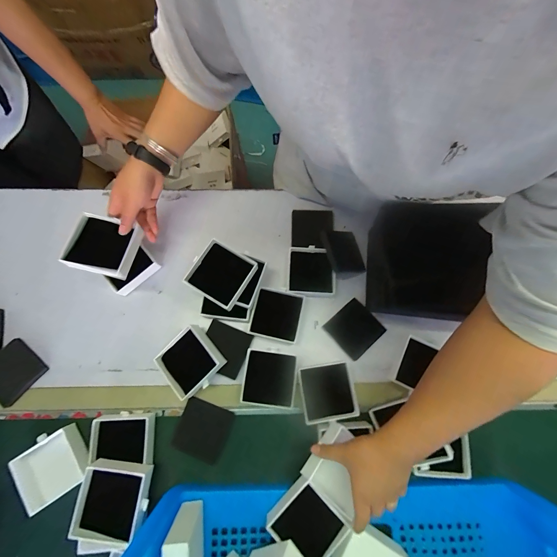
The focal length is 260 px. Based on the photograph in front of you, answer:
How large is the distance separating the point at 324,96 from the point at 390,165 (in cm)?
8.9

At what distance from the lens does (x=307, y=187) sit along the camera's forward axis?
52.8 centimetres

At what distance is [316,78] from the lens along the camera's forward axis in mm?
236

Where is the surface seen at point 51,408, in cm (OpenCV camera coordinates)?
(-39.2, 22.6, 45.5)

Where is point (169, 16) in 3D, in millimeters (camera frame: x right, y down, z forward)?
(-121, -291, 292)

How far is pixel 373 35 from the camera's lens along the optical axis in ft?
0.640

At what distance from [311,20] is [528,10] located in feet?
0.455

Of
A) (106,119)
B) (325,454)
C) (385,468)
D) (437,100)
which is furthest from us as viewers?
(106,119)

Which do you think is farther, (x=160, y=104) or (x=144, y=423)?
(x=144, y=423)

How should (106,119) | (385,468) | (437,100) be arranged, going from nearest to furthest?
(437,100)
(385,468)
(106,119)

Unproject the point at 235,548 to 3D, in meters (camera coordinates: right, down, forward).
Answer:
(-0.065, 0.413, 0.403)

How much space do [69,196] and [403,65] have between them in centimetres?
68.3

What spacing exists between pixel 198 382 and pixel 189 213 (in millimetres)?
346

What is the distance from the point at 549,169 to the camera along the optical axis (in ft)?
0.550

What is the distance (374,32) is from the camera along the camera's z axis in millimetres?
193

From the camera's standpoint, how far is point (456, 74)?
177 mm

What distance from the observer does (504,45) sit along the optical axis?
15.3 cm

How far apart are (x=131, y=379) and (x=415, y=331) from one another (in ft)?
1.715

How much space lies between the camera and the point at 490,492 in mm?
423

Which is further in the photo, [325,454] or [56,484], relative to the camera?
[56,484]

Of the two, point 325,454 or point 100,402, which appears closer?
point 325,454

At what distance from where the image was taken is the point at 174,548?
325 mm

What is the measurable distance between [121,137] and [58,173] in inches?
10.97
